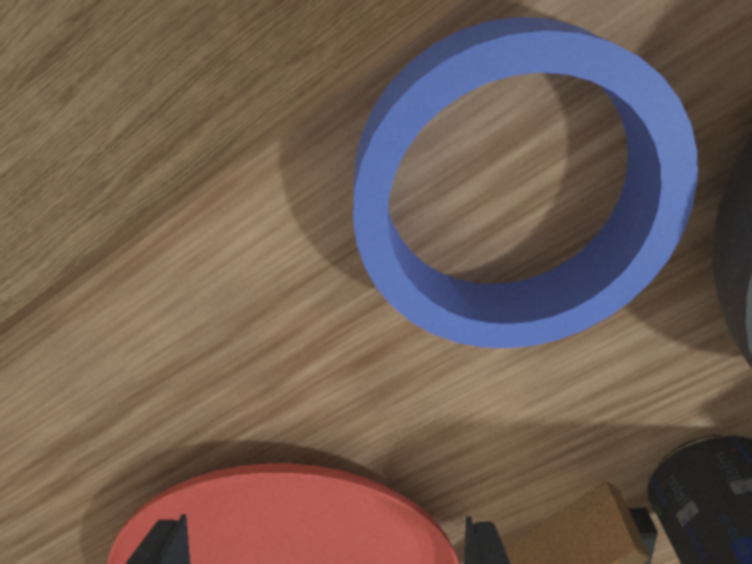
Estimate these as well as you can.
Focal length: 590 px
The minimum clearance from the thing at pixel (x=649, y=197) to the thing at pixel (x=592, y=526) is 0.104 m.
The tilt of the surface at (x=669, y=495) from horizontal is 90°.
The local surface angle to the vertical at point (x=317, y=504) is 90°.
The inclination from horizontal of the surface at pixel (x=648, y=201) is 90°.
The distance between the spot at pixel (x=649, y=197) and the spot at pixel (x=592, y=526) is 0.152 m.
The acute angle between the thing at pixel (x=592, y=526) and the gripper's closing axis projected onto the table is 50°.
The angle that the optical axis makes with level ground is 59°.
